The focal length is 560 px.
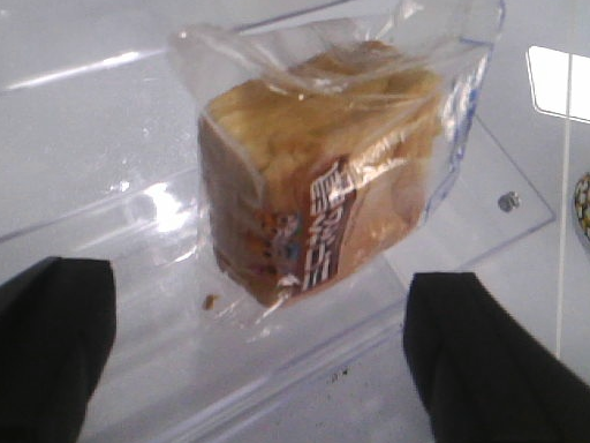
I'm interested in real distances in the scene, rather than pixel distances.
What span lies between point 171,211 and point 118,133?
64 mm

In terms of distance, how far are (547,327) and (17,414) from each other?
349mm

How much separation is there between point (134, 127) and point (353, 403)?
0.21m

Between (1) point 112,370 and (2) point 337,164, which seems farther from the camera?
(1) point 112,370

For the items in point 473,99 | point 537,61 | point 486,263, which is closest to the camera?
point 473,99

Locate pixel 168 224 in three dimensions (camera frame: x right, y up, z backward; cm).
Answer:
(-7.4, -0.2, -33.0)

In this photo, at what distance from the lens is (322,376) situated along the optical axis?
0.32 meters

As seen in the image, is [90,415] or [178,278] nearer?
[90,415]

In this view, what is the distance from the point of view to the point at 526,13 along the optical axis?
19.45 inches

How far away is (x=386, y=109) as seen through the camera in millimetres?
166

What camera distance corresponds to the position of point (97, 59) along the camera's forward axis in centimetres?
37.2

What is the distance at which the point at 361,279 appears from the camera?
0.35 metres

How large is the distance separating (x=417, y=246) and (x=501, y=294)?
0.192 ft

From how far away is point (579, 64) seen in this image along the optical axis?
18.81 inches

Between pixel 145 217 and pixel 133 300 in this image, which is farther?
pixel 145 217

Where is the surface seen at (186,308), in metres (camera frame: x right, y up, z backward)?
(-0.060, -0.047, -0.312)

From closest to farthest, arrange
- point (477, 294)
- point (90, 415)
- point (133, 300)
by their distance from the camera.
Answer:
point (477, 294) < point (90, 415) < point (133, 300)

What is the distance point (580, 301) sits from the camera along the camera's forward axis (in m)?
0.37

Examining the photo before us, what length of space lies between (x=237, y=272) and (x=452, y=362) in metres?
0.11

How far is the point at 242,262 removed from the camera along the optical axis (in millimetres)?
183

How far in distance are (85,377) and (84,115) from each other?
290 mm

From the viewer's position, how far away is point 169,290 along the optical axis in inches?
12.35

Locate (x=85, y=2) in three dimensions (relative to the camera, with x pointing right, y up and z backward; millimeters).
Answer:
(-150, 157, -392)
